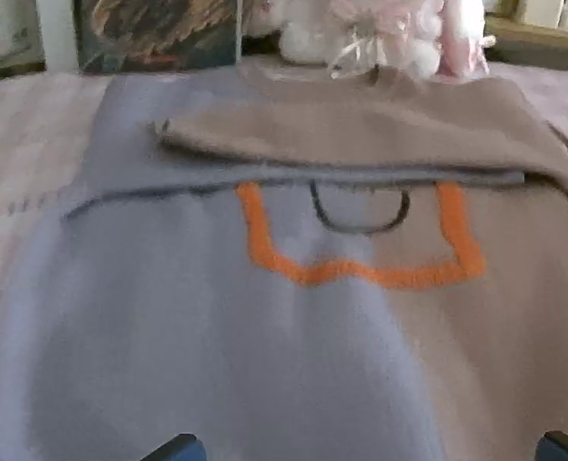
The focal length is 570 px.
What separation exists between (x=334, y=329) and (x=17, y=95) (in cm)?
44.5

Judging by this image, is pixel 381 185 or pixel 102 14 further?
pixel 102 14

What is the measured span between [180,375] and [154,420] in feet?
0.083

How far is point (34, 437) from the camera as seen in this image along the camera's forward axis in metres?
0.217

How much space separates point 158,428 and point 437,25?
452mm

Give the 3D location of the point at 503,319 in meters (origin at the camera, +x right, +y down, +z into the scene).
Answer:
(0.110, 0.044, 0.268)

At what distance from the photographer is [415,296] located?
11.09 inches

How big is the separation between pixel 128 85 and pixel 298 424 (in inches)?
13.40

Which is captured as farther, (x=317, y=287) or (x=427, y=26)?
(x=427, y=26)

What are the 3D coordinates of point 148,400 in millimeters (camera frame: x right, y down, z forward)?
(-59, 70, 227)

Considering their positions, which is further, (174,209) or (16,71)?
(16,71)

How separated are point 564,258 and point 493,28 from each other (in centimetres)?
40.5

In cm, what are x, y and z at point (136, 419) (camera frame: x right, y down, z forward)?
(-6.3, 7.6, 21.9)

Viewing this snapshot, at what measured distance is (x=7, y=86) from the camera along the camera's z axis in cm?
54.9

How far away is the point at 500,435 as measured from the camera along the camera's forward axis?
212 millimetres

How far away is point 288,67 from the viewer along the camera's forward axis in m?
0.552

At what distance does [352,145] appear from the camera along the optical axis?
0.380 m

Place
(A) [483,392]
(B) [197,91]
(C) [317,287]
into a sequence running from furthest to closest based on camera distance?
1. (B) [197,91]
2. (C) [317,287]
3. (A) [483,392]

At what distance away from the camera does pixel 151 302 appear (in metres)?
0.275

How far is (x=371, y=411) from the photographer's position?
0.221m

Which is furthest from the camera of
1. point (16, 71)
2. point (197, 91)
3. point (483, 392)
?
point (16, 71)

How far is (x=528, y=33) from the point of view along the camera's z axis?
61.3cm

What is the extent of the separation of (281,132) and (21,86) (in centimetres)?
33.0
